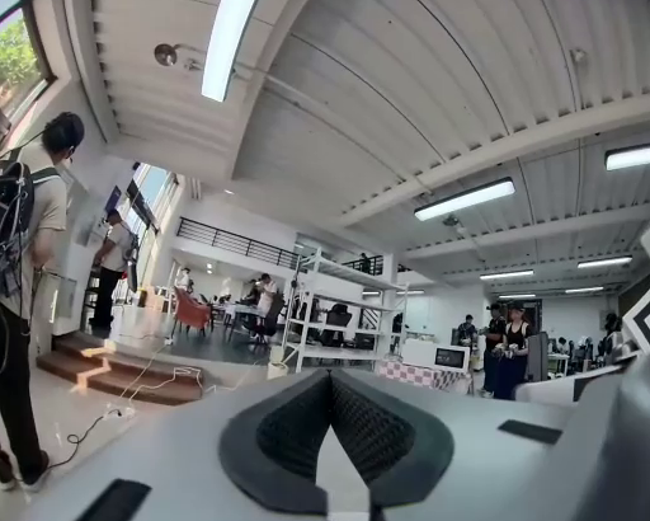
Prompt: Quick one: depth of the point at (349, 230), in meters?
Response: 3.446 meters

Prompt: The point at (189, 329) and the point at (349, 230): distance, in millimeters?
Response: 3758 millimeters

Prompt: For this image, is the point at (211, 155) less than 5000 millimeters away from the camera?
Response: Yep

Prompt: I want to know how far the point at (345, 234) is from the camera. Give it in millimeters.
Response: 3408 millimeters

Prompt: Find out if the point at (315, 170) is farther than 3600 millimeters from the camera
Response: Nope

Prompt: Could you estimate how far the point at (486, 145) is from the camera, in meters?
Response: 1.382 meters

